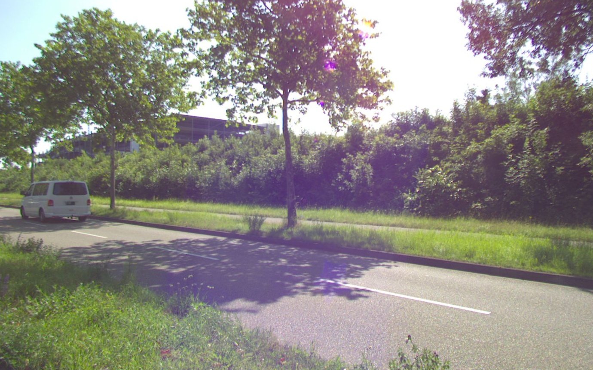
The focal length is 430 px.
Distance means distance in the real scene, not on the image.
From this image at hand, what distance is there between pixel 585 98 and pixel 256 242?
19.8 m

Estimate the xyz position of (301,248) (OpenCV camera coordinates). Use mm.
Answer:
(128, 1716, 11912)

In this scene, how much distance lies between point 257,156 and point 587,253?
32673mm

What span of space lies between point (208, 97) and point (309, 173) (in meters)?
12.4

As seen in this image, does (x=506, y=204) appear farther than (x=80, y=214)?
Yes

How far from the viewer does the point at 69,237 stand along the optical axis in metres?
14.1

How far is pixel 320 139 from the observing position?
99.4 feet

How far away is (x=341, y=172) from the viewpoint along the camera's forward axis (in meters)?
28.7

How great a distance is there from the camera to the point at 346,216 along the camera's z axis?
73.1 ft

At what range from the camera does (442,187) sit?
22.3 m

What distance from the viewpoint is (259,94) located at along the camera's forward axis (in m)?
18.0

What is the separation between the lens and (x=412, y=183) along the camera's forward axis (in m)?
25.2

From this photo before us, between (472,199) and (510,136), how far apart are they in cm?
426

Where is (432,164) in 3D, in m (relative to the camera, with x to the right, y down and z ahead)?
(8.28, -1.20, 25.87)

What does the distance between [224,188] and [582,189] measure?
2507 centimetres

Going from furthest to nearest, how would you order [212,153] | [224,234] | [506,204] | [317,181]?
1. [212,153]
2. [317,181]
3. [506,204]
4. [224,234]

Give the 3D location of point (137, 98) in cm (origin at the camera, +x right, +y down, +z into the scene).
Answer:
(-871, -460, 2355)

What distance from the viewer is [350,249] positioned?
1079cm

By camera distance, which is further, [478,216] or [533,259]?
[478,216]

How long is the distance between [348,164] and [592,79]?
1402cm

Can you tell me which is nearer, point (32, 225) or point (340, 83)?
point (340, 83)

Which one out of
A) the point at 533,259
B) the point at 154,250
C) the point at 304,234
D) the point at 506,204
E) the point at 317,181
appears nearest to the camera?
the point at 533,259

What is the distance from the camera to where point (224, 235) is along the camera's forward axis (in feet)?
46.9
